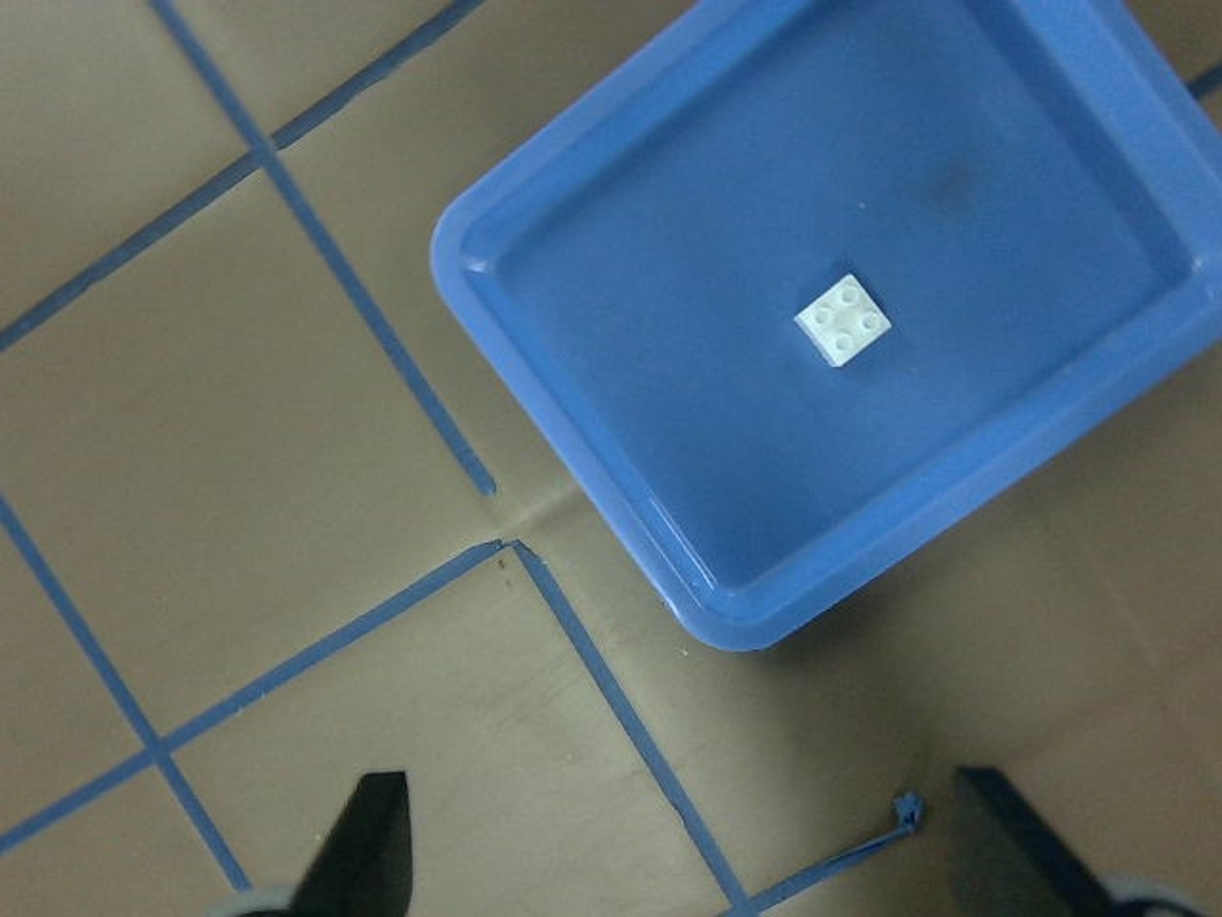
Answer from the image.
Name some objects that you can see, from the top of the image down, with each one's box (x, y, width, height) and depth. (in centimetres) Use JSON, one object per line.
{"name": "blue plastic tray", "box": [433, 0, 789, 650], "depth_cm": 45.1}
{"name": "white toy brick", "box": [794, 273, 98, 94], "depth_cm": 43.1}

